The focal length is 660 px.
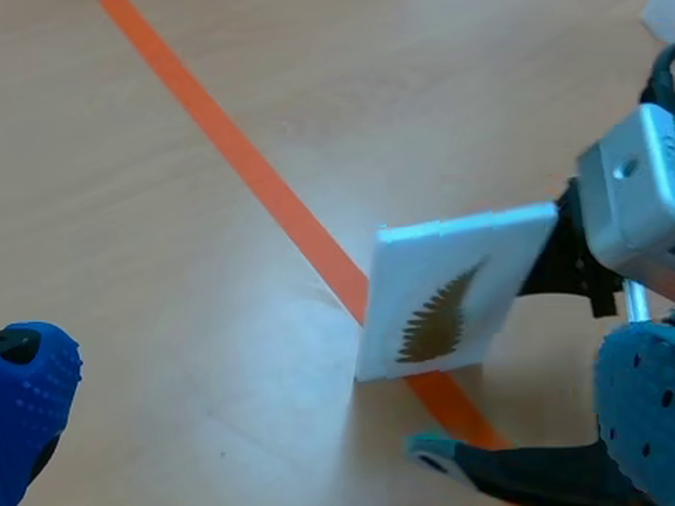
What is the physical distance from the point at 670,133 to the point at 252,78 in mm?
286

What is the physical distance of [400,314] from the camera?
25.8 centimetres

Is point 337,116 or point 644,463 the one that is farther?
point 337,116

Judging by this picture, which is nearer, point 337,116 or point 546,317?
point 546,317

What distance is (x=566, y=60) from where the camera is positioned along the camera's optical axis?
0.46 m

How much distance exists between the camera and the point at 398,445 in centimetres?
28.7

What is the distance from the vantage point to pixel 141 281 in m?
0.33

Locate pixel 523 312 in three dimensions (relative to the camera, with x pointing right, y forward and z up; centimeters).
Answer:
(9.3, 33.4, -3.0)

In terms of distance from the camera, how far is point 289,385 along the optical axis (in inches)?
11.84

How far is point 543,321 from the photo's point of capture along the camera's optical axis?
1.089ft

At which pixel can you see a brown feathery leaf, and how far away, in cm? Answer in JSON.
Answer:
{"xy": [437, 316], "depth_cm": 26.7}

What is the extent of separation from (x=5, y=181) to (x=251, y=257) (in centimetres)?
15.2

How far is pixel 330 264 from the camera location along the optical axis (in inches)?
13.53

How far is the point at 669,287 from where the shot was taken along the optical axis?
198mm

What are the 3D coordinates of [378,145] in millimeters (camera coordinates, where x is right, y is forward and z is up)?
(24, 398, 63)

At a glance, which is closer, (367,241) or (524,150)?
(367,241)

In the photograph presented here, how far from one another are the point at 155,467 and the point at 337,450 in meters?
0.08

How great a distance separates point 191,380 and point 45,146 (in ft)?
0.59
